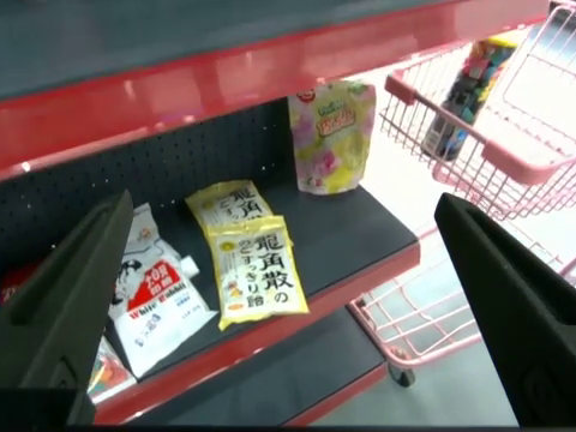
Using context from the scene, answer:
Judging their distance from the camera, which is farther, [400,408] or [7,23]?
[400,408]

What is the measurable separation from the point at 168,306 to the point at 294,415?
477 mm

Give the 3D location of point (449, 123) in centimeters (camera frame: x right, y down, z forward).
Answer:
(25.7, -14.8, 65.1)

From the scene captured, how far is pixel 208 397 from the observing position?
85.1 cm

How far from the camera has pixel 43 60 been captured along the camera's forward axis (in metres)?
0.227

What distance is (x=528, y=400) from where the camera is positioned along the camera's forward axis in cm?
8.7

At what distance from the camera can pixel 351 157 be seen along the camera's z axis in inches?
29.06

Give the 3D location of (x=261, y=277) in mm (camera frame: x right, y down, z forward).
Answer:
(-41, 94, 591)

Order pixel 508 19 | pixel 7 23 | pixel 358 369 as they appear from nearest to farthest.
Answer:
1. pixel 7 23
2. pixel 508 19
3. pixel 358 369

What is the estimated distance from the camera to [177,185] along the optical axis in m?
0.692

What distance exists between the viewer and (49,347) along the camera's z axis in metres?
0.070

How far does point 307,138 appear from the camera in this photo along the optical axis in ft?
2.307

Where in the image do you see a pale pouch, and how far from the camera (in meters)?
[333, 135], 0.710 meters

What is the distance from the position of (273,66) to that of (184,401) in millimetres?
793

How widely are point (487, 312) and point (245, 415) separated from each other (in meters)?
0.854

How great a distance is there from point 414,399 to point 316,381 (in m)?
0.294

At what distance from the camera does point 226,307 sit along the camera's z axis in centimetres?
55.3

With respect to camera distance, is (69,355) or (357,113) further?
(357,113)
